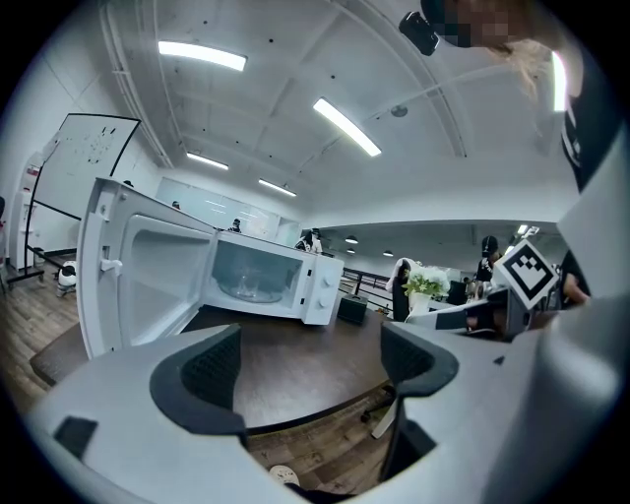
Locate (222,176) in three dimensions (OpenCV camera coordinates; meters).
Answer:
(-3.152, -2.592, 4.358)

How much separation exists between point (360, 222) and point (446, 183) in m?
2.179

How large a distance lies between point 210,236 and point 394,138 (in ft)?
11.464

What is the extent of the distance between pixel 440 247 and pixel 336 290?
656.0 centimetres

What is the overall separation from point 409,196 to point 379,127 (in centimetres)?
153.6

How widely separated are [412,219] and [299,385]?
331.5 cm

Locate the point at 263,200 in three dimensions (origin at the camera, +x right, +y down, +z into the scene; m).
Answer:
(-1.881, -1.898, 5.188)

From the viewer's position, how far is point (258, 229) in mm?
5116

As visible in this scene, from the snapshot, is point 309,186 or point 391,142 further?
point 309,186

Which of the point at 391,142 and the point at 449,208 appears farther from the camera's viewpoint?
the point at 391,142

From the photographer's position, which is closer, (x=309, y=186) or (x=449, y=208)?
(x=449, y=208)

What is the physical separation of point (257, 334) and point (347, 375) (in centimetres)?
25.2

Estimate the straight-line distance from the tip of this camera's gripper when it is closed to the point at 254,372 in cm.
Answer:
24.0

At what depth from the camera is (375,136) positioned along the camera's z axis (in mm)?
2450

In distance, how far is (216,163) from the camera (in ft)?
11.151

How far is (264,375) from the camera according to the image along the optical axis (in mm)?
223

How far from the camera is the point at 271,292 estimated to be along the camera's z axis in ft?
1.664

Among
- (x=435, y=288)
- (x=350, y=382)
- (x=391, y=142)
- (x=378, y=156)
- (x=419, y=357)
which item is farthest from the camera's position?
(x=378, y=156)

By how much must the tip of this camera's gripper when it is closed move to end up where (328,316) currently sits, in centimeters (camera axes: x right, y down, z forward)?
(4.3, 18.1, 39.8)

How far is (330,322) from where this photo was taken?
1.898ft

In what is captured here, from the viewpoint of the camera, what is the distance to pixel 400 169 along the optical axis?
2.942 metres

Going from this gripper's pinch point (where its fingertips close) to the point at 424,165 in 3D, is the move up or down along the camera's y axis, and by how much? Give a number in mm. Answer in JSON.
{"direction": "up", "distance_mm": 1871}

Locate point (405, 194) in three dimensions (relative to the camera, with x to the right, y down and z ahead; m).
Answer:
(1.996, -1.255, 2.853)

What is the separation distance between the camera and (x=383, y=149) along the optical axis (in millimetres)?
2717

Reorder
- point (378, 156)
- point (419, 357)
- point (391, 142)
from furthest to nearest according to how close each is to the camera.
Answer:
point (378, 156) → point (391, 142) → point (419, 357)

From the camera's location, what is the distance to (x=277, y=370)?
0.246 m

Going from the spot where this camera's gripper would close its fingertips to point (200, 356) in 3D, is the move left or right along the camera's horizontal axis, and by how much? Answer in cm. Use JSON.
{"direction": "left", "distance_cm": 5.3}
